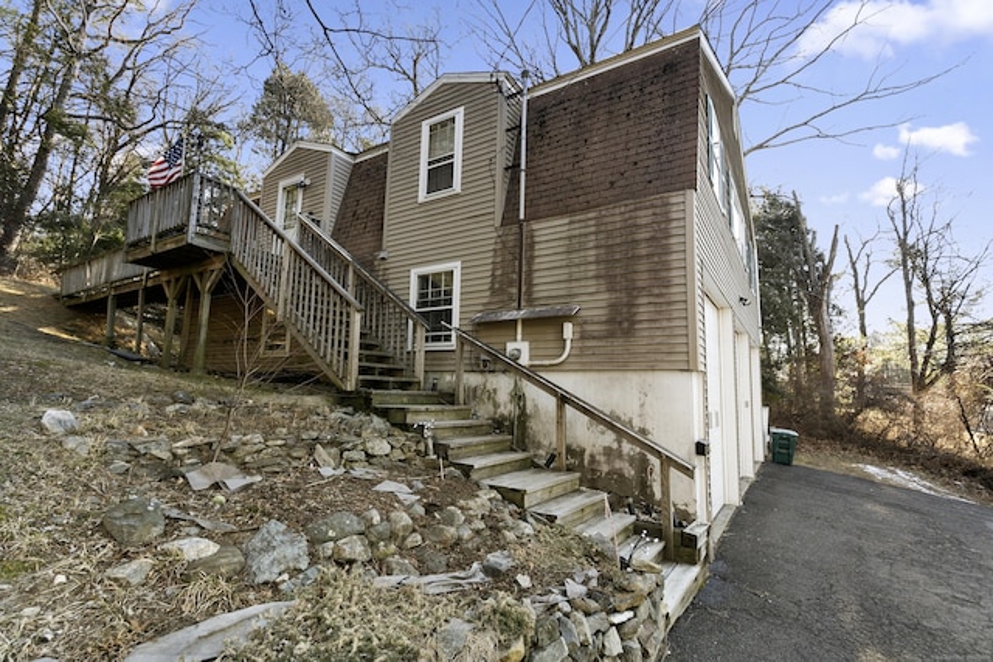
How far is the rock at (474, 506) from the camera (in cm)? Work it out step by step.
Edges: (459, 507), (489, 500)
Physical size ~ 25.6 cm
Apparent size = sqrt((489 - 459)**2 + (507 - 500)**2) = 31 px
Focal length ~ 450 px
Distance = focal length * physical size / apparent size = 450 * 25.6 / 31 = 371.6 cm
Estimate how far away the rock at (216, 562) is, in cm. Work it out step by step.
Edges: (190, 573), (241, 550)
Physical size ~ 28.7 cm
Apparent size = sqrt((241 - 190)**2 + (573 - 550)**2) = 56 px
Distance = focal length * physical size / apparent size = 450 * 28.7 / 56 = 230.6 cm
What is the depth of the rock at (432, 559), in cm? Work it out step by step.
Edges: (417, 559), (448, 559)
Physical size ~ 20.2 cm
Apparent size = 448 - 417 = 31 px
Distance = focal length * physical size / apparent size = 450 * 20.2 / 31 = 293.2 cm
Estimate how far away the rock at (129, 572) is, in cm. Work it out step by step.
Edges: (108, 579), (154, 562)
Physical size ~ 22.5 cm
Apparent size = sqrt((154 - 108)**2 + (579 - 562)**2) = 49 px
Distance = focal length * physical size / apparent size = 450 * 22.5 / 49 = 206.6 cm
